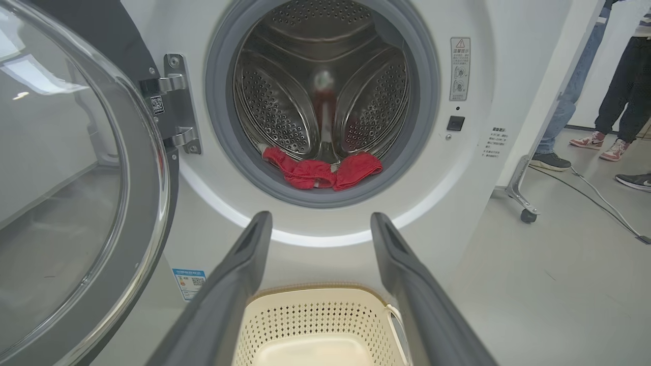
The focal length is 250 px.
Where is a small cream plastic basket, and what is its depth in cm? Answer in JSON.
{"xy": [324, 326], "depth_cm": 52.1}
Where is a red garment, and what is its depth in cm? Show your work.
Pixel: (360, 165)
Endpoints: (336, 179), (376, 157)
Span in the image = √((376 − 336)² + (179 − 157)²) = 46 px
Actual span ≈ 7.4 cm
Depth = focal length × actual span ÷ span in the image = 250 × 7.4 ÷ 46 = 40.2 cm
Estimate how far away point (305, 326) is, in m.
0.516
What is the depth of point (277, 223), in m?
0.444
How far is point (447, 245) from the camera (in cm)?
45.2
